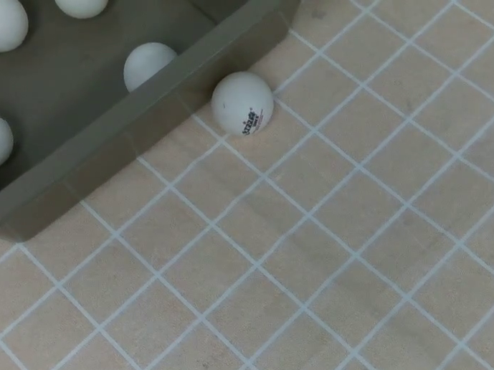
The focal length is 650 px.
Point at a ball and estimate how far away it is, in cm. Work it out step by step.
Location: (242, 95)
Edge pixels: (218, 123), (267, 84)
Size in the image = sqrt((267 - 218)^2 + (123 - 84)^2) = 63 px
Physical size ≈ 3.8 cm
Distance = focal length * physical size / size in the image = 650 * 3.8 / 63 = 39.2 cm
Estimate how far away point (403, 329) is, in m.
0.381
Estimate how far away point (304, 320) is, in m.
0.387
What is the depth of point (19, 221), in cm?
37.1
